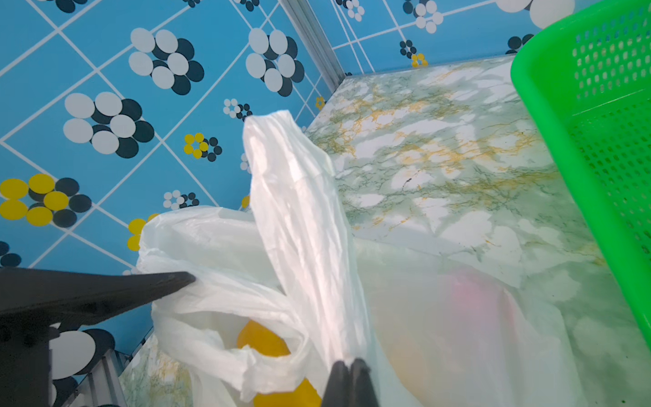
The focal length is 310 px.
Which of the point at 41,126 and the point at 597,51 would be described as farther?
the point at 41,126

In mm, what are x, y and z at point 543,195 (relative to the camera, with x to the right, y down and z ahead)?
(229, -8, 305)

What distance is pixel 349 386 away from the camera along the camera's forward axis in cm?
8.1

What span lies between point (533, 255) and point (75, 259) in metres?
0.657

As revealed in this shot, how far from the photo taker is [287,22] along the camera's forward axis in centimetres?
69.6

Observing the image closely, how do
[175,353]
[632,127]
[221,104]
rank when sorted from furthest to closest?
[221,104] > [632,127] > [175,353]

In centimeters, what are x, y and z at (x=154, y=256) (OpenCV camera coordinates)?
(-10.5, 3.1, 19.7)

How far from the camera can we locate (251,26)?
2.117ft

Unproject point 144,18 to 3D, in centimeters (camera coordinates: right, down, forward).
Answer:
(-30.0, -29.1, 53.1)

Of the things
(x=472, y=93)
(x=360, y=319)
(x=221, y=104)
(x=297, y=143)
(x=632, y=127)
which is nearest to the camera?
(x=360, y=319)

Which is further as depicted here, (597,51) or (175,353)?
(597,51)

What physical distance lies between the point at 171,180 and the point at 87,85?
0.599 ft

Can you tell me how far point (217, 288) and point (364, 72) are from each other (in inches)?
26.40

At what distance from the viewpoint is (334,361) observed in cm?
9.5

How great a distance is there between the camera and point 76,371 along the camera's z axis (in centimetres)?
55.9

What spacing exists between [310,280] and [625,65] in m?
0.403

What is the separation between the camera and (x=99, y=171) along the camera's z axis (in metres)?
0.529

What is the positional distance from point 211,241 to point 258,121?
0.102 meters

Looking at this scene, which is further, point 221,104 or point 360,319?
point 221,104

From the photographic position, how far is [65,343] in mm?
541

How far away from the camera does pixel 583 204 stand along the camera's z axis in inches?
7.54

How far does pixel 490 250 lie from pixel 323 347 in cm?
26.3

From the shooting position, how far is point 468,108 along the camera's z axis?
1.449ft
